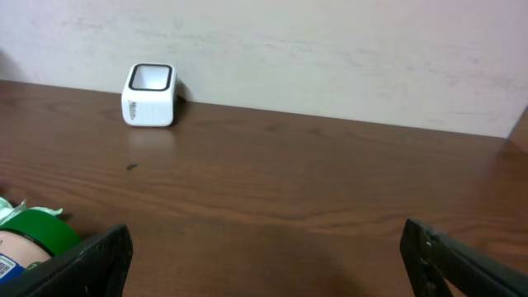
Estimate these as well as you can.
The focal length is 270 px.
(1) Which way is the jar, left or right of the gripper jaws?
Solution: left
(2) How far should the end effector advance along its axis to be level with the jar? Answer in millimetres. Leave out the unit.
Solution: 86
